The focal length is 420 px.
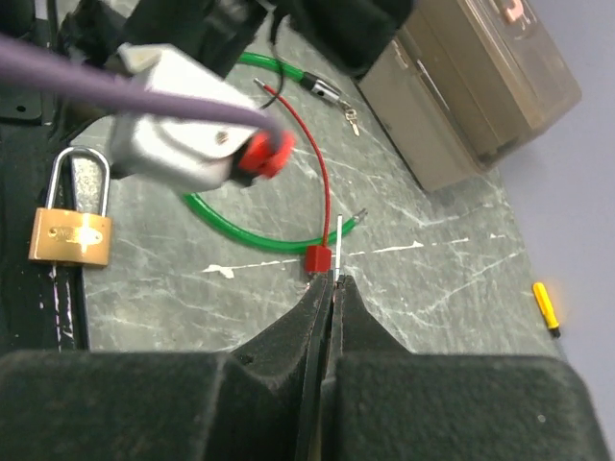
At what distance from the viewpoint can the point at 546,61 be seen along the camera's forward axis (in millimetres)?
535

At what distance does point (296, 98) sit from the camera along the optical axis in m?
0.574

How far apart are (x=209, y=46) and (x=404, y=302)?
42.4 cm

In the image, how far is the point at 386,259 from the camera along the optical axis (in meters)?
0.563

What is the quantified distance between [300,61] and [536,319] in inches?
22.98

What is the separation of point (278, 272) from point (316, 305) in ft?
1.216

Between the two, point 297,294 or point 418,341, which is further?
point 418,341

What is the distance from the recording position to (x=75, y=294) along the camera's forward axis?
0.374 metres

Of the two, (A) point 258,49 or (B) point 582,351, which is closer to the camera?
(A) point 258,49

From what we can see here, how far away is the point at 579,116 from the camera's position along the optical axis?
656 mm

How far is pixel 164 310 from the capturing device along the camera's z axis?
40.4 cm

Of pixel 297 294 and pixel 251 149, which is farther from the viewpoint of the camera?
pixel 297 294

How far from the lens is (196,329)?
413 millimetres

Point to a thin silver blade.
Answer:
(338,245)

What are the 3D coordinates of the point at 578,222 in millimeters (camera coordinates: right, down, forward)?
(463, -14, 667)

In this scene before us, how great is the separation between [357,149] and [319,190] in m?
0.107

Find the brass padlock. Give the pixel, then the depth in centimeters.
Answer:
(71, 237), 37.0 centimeters

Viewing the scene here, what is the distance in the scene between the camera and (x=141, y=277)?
15.91 inches

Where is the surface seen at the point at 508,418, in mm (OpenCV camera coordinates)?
(15, 14, 29)
